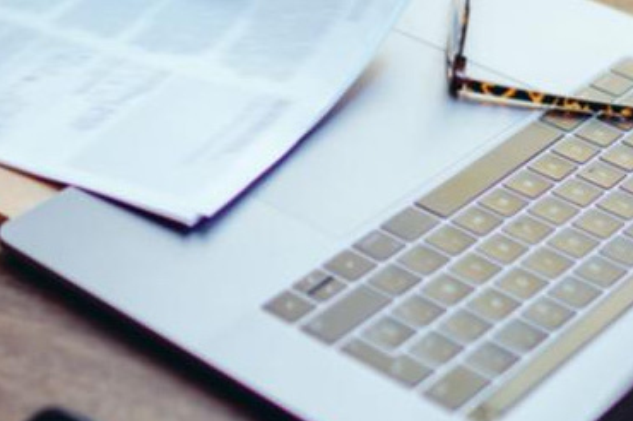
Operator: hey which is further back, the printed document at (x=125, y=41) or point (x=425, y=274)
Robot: printed document at (x=125, y=41)
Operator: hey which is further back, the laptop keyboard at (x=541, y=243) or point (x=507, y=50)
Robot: point (x=507, y=50)
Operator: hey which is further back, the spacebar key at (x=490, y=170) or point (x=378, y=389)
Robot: spacebar key at (x=490, y=170)
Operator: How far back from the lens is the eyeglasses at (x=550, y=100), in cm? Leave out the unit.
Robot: 76.8
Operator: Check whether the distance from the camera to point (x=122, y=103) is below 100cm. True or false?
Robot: True
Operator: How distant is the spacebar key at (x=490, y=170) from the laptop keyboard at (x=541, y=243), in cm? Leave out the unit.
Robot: 5.2
